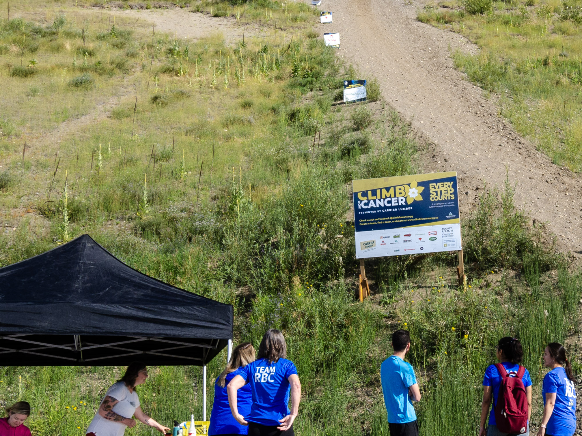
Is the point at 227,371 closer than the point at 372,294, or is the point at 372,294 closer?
the point at 227,371

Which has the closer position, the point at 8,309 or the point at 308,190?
the point at 8,309

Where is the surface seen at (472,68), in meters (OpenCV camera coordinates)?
(7.00, -5.82, 29.04)

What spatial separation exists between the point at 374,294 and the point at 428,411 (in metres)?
3.77

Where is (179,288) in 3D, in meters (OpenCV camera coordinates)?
(-1.47, 0.97, 11.14)

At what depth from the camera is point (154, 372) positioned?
1344 centimetres

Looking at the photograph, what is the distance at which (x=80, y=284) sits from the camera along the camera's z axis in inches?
357

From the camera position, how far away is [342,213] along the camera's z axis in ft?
54.7

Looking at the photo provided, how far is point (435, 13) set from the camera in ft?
145

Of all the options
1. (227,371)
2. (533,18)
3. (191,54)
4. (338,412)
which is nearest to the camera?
(227,371)

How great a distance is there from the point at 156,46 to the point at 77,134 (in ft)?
38.3

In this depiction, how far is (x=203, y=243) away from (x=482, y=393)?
25.0 ft

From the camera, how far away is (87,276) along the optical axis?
9.22m

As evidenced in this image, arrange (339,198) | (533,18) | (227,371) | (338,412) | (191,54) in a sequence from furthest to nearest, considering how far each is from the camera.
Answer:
(533,18), (191,54), (339,198), (338,412), (227,371)

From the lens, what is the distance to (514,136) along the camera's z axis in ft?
69.6

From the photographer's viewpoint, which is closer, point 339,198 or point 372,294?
point 372,294

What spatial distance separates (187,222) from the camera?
1770 centimetres

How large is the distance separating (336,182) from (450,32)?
76.6ft

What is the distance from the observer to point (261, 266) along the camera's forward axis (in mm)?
15628

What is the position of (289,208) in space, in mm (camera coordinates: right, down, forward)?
(12, -205, 16863)

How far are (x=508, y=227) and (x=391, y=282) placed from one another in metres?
2.53

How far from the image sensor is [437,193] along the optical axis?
539 inches

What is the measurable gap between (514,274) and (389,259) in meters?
2.51
